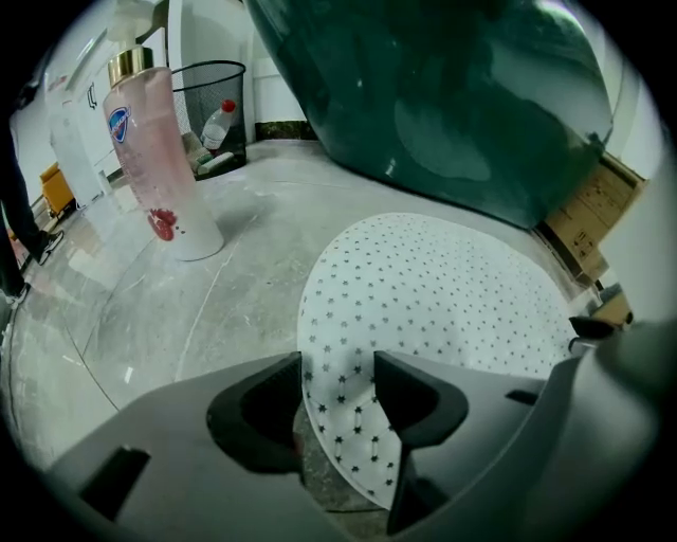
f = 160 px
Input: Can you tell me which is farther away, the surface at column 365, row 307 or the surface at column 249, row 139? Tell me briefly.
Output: Farther: the surface at column 249, row 139
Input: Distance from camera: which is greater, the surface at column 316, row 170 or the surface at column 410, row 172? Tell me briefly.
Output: The surface at column 316, row 170 is farther.
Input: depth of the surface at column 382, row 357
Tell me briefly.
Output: 3.9 inches, roughly.
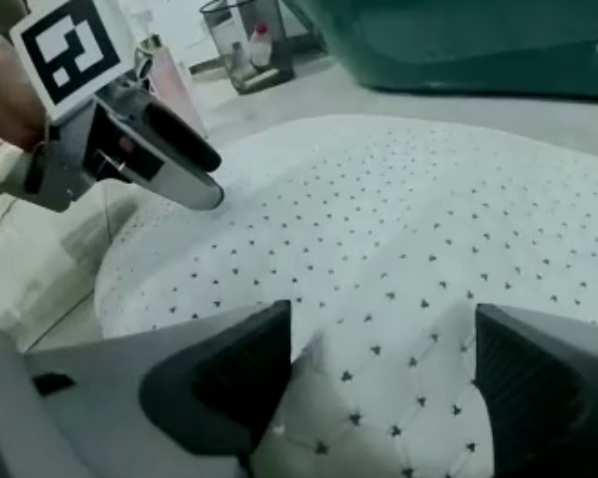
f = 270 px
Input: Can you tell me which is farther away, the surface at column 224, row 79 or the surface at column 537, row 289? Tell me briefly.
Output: Farther: the surface at column 224, row 79
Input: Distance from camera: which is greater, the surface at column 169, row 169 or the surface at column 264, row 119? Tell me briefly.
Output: The surface at column 264, row 119 is farther.
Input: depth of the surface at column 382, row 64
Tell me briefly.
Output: 13.8 inches, roughly.
